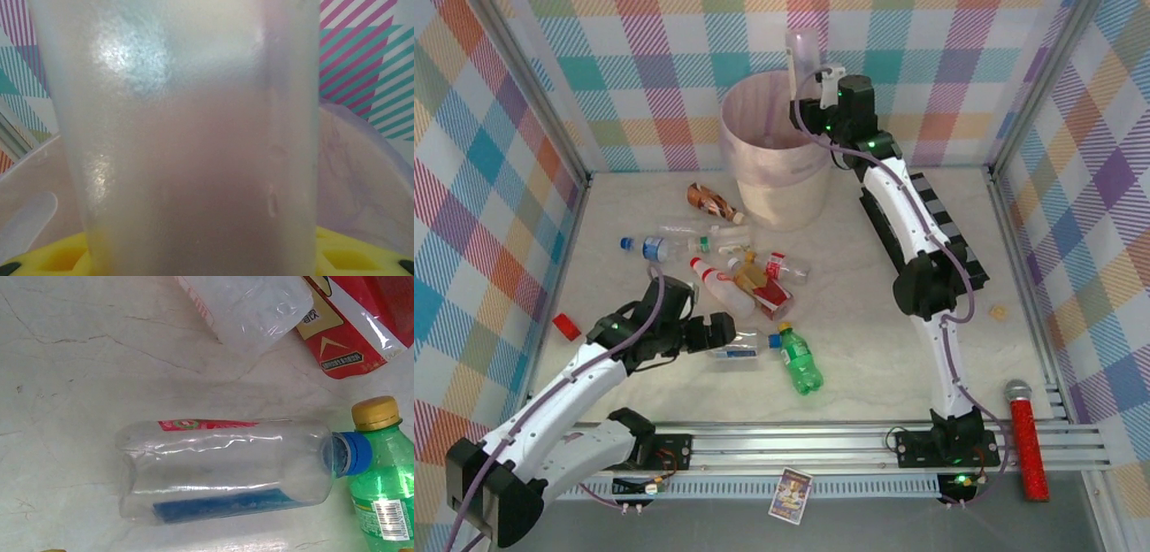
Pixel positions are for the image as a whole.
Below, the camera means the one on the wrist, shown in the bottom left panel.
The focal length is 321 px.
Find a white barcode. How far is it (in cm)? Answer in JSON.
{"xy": [392, 518], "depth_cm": 21.6}
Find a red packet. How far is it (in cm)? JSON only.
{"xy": [364, 307], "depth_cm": 17.8}
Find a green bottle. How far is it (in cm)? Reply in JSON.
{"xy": [397, 494], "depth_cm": 21.2}
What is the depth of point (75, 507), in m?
0.18
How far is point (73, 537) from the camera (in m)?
0.18
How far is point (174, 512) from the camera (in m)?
0.16
